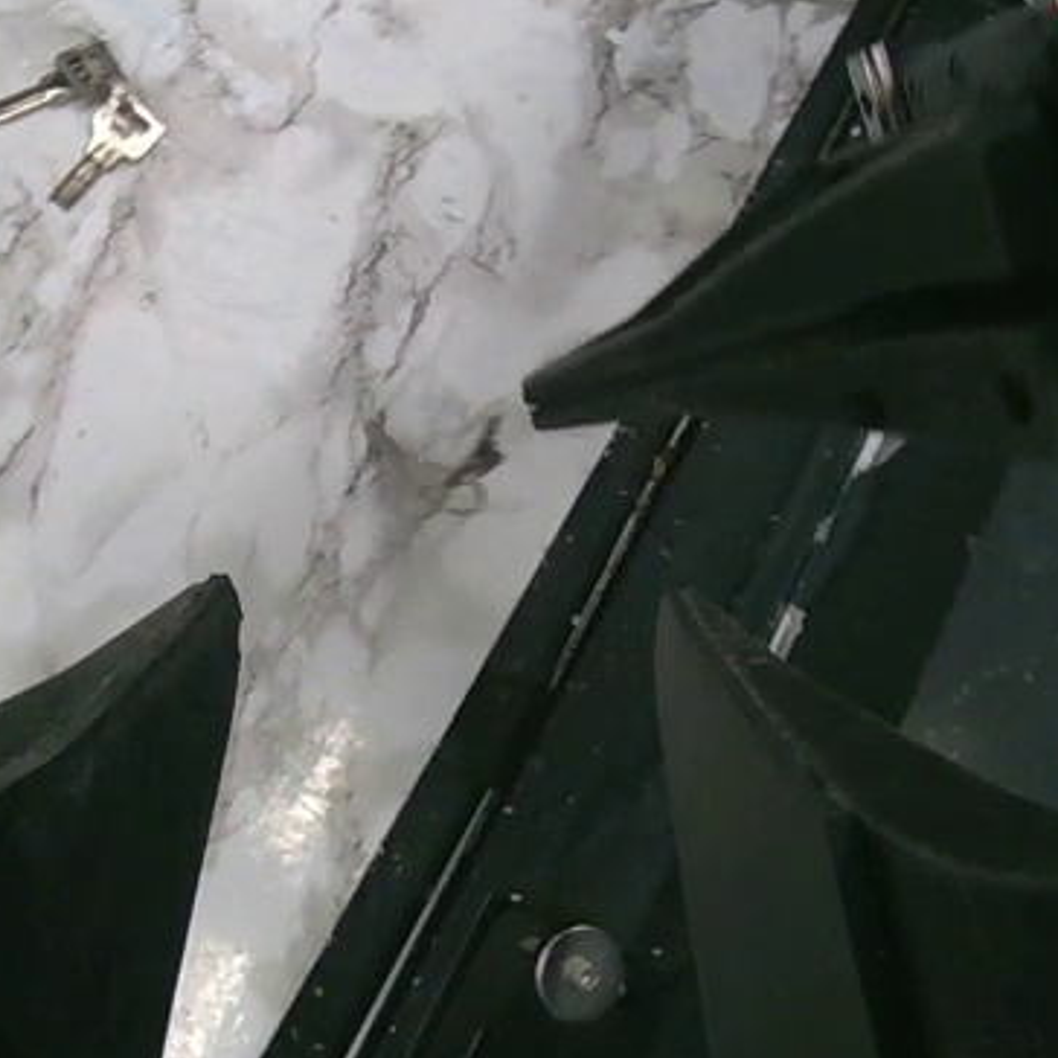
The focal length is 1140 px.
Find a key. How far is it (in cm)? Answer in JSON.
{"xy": [123, 129], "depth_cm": 34.6}
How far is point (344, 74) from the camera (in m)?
0.374
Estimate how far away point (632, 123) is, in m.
0.408
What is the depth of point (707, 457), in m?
0.407
